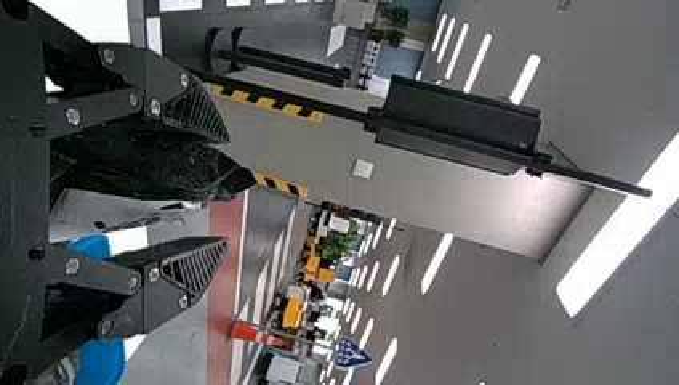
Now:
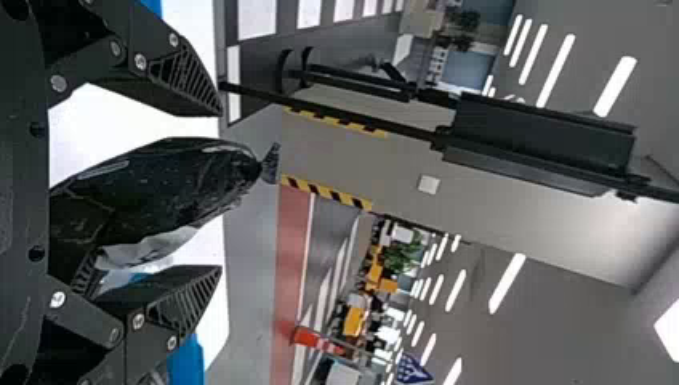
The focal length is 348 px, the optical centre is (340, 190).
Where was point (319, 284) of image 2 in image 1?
[256, 278]
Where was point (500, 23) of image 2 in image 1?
[428, 21]
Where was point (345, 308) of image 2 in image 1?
[284, 300]
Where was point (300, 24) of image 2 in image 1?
[229, 2]
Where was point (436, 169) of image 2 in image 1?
[370, 153]
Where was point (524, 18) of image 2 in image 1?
[449, 17]
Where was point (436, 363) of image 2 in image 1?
[373, 345]
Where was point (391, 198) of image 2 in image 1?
[327, 183]
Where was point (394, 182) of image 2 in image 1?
[330, 167]
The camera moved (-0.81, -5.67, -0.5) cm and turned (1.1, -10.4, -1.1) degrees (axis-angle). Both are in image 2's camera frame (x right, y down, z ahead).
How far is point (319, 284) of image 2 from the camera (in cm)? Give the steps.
Match in image 1: (256, 278)
Lens distortion: small
Corrected for the turn = (256, 278) rotated by (-1.1, 10.4, 1.1) degrees = (319, 282)
Parallax in y = 282 - 284 = -2 px, too small to triangulate
Depth by eye ≈ 574.5 cm
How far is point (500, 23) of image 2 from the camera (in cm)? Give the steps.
Match in image 1: (428, 21)
Lens distortion: small
Corrected for the turn = (428, 21) rotated by (-1.1, 10.4, 1.1) degrees = (502, 21)
Parallax in x = 502 - 500 = 2 px, too small to triangulate
Depth by eye ≈ 962.1 cm
